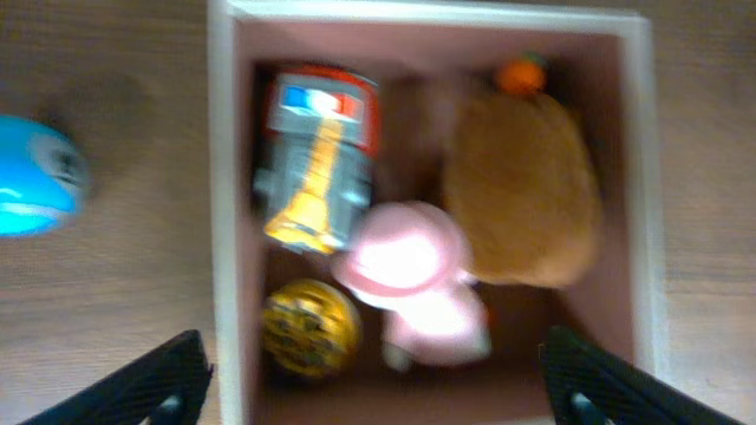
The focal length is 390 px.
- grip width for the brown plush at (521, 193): 0.076m
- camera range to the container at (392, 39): 0.193m
